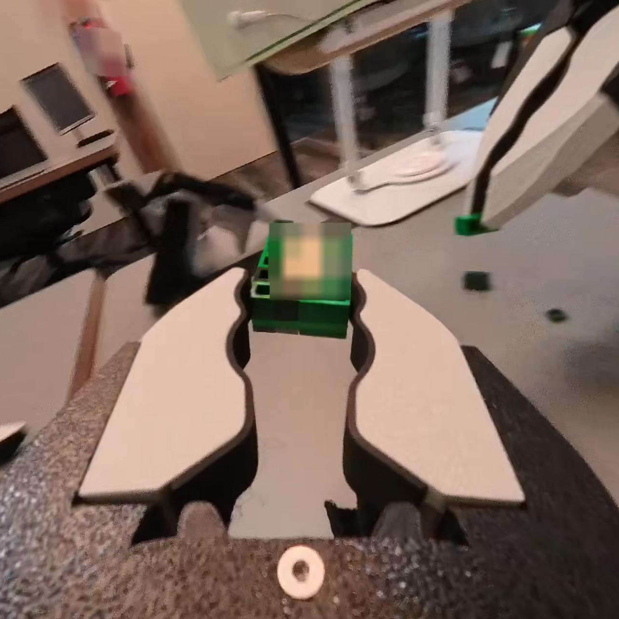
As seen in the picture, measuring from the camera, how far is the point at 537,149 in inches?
5.79

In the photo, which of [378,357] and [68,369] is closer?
[378,357]

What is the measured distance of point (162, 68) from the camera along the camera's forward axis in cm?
312.7

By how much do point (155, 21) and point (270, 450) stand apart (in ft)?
12.477

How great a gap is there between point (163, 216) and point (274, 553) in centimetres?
35.0

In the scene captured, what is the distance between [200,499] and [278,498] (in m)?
0.137

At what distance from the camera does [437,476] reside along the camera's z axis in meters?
0.066

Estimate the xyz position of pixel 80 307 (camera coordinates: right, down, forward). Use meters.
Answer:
(-0.242, -0.002, 0.401)

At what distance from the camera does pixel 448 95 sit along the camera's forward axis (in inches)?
130.22

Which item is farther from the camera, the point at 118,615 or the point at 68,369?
the point at 68,369

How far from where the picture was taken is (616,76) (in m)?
0.129

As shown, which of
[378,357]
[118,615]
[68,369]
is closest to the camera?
[118,615]

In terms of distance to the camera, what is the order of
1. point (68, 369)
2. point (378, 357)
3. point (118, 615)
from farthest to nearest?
point (68, 369) → point (378, 357) → point (118, 615)

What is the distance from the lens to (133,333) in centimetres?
36.2

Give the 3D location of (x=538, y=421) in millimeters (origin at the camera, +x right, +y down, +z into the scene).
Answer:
(44, 22, 77)

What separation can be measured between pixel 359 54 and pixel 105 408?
3.521 meters

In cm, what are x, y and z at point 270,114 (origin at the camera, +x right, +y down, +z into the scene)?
(-15.0, -72.9, 144.0)

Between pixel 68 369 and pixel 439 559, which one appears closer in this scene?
pixel 439 559

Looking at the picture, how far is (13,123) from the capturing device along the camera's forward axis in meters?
2.058

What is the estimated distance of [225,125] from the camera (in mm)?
3508

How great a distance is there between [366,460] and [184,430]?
0.034 meters

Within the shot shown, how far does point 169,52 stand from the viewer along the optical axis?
3.094 m

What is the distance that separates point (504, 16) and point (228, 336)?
4.071 meters
